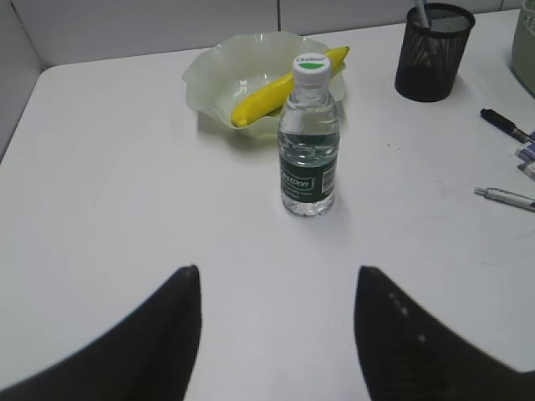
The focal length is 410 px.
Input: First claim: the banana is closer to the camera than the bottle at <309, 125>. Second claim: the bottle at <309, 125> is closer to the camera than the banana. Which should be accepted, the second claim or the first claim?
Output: the second claim
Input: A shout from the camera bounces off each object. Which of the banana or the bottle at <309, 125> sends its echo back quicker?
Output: the bottle
